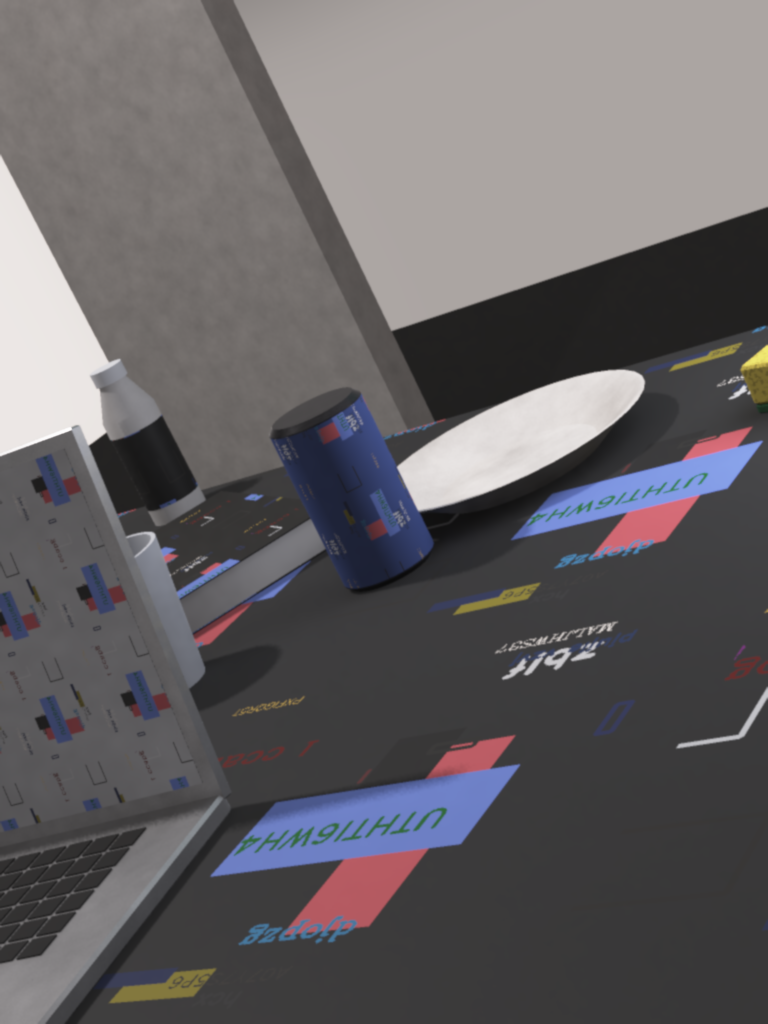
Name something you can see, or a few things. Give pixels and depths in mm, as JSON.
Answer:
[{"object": "bottle", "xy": [145, 445], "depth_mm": 1724}, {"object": "can", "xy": [352, 489], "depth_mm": 1285}]

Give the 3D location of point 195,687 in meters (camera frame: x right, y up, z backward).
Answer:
(-0.122, -0.113, -1.293)

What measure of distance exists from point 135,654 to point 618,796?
30.0 cm

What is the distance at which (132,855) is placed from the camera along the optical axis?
1043mm

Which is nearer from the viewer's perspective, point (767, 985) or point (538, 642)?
point (767, 985)

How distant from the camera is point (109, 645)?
42.05 inches

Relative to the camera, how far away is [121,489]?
6606 millimetres

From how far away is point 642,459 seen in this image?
1.31 meters

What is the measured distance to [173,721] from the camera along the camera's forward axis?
41.90 inches

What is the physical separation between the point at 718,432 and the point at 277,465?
347.5 cm

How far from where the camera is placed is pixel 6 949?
100.1cm

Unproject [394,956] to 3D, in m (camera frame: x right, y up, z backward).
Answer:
(0.004, -0.187, -0.841)

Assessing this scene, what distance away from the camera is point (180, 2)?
167.63 inches

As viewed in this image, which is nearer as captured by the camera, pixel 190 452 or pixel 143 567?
pixel 143 567

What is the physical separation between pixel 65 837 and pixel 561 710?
30.1 cm

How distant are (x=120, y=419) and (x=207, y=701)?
51.5cm

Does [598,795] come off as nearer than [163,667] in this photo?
Yes

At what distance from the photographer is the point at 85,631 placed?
1.07m
